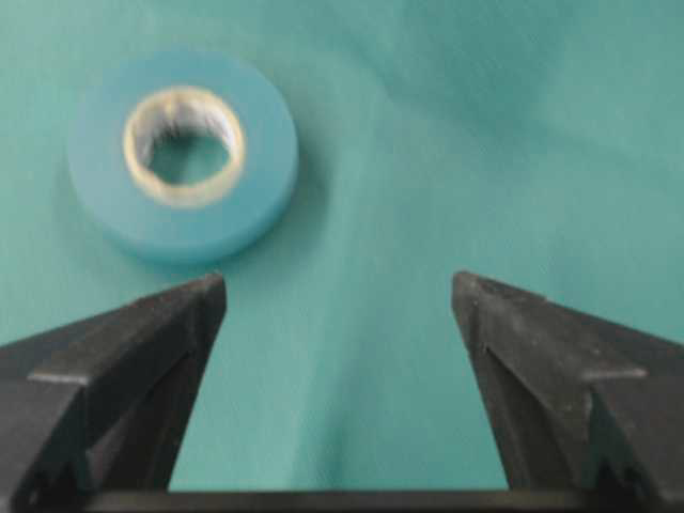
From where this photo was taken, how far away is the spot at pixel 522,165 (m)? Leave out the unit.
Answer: 0.250
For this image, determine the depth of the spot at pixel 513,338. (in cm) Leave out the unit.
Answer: 11.6
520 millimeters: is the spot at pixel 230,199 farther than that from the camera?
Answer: No
